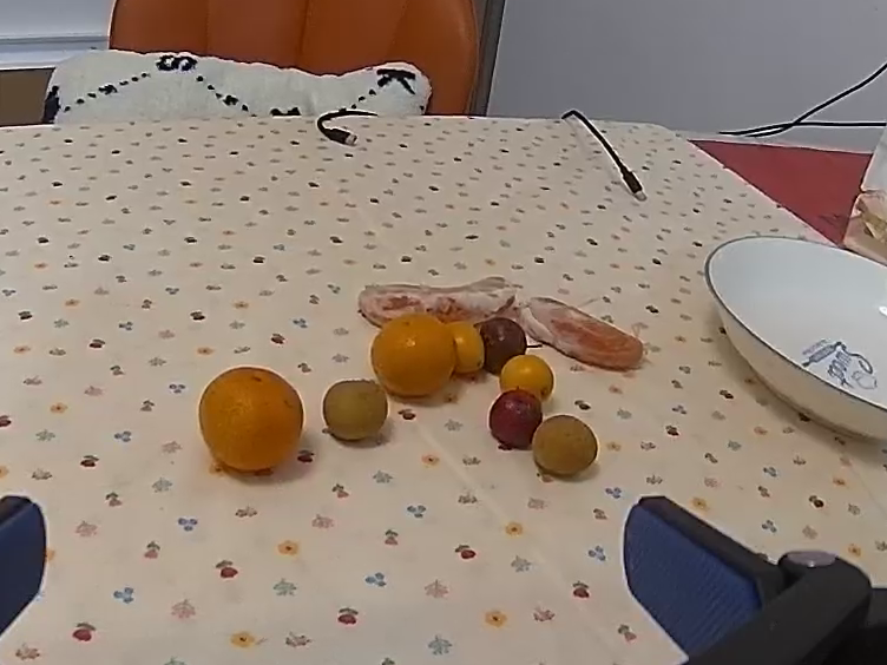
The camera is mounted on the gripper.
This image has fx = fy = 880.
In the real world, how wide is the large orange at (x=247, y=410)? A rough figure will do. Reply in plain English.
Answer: The large orange at (x=247, y=410) measures 4 cm across.
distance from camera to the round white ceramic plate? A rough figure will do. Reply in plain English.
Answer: Relative to the camera, the round white ceramic plate sits at a depth of 49 cm.
